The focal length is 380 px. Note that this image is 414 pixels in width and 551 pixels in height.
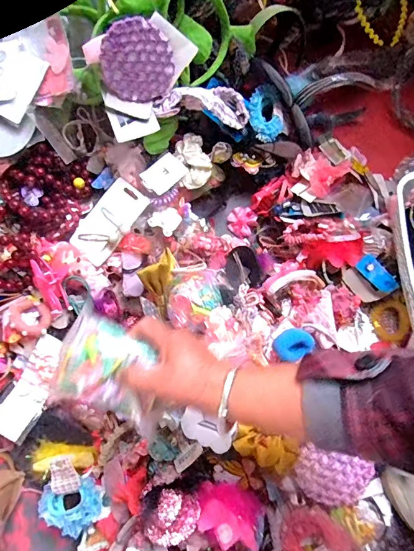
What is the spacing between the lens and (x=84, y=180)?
623 millimetres

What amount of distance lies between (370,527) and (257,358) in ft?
0.925

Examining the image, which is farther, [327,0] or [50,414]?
[327,0]

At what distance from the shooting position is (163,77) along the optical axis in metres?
0.528

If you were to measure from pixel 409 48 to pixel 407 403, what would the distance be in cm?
67.8

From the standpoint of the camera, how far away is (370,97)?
2.289ft

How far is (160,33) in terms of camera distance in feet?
1.629

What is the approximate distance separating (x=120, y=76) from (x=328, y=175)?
1.137ft

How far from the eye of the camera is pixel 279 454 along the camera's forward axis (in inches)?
18.58

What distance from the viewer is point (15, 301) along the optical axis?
1.881 ft

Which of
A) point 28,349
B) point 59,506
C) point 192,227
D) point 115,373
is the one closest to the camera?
point 115,373

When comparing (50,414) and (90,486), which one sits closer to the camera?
(90,486)

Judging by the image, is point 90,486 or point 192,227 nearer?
point 90,486

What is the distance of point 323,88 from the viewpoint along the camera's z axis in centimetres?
60.7

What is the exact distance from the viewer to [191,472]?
0.490 metres

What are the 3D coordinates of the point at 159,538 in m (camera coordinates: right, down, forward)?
(-0.058, 0.320, 0.466)

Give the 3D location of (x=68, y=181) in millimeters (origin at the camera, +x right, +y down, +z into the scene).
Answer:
(-214, -146, 594)

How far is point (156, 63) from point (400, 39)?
0.464 meters

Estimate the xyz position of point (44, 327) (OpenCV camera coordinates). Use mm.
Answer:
(-235, 76, 555)

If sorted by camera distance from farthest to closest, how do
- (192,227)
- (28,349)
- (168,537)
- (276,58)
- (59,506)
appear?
(276,58), (192,227), (28,349), (59,506), (168,537)

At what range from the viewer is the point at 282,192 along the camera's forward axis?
625 mm

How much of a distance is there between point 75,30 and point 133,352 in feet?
1.804

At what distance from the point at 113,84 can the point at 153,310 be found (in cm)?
31.8
